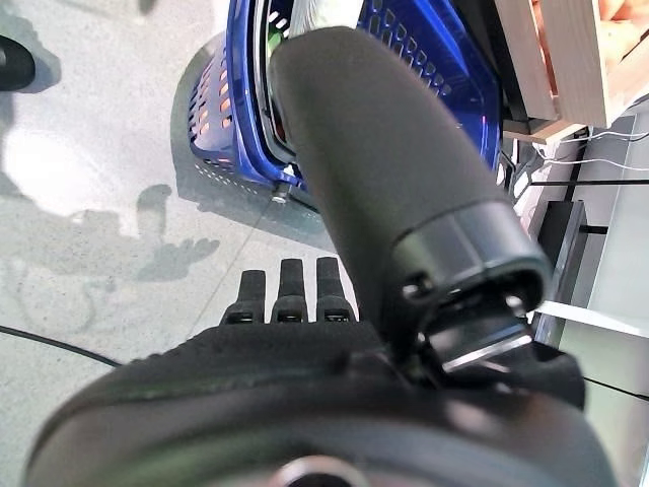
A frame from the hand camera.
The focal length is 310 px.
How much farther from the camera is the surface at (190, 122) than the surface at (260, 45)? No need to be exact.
The surface at (190, 122) is 10 inches farther back.
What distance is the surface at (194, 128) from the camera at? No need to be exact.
The camera is 18 inches from the surface at (194, 128).
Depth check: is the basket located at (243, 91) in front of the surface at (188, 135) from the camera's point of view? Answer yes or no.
yes
